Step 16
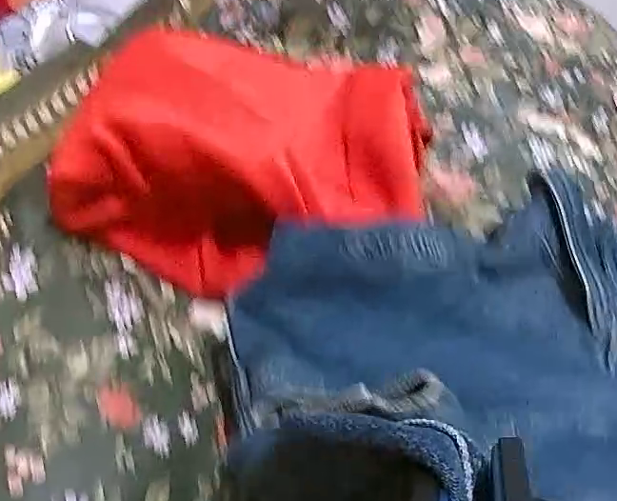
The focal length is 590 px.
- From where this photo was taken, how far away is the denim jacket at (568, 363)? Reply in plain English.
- The denim jacket at (568, 363) is at a depth of 0.313 m.
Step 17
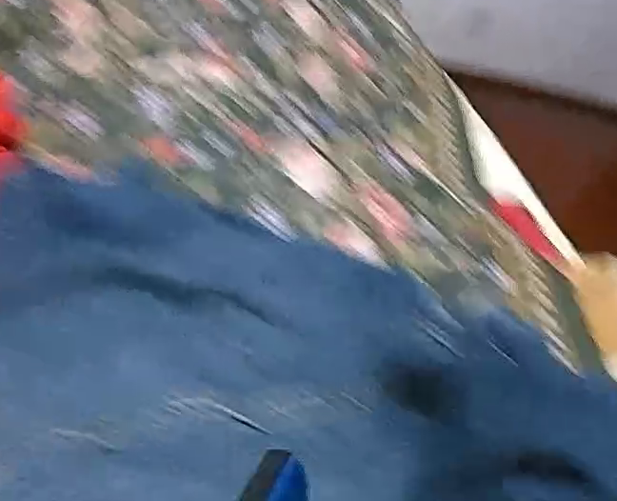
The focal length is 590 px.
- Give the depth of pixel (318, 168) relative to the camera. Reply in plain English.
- The distance between the lens and pixel (318, 168) is 0.425 m.
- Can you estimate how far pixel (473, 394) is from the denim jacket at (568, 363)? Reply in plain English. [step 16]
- The direct distance between the denim jacket at (568, 363) and pixel (473, 394) works out to 0.075 m.
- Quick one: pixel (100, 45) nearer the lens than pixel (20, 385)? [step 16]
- No
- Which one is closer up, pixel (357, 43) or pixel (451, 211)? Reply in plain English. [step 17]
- Of pixel (451, 211) and pixel (357, 43), the one nearer the lens is pixel (451, 211).
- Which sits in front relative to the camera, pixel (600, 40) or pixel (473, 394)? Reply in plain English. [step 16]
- Checking pixel (600, 40) against pixel (473, 394), the one with less depth is pixel (473, 394).
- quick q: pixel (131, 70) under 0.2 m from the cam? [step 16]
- No
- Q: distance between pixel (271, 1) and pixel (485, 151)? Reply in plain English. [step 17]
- The 3D distance between pixel (271, 1) and pixel (485, 151) comes to 0.294 m.
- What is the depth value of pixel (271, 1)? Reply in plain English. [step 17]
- Pixel (271, 1) lies at roughly 0.583 m from the camera.
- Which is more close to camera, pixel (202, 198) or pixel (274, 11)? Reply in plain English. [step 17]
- For pixel (202, 198) versus pixel (274, 11), closer to the camera is pixel (202, 198).
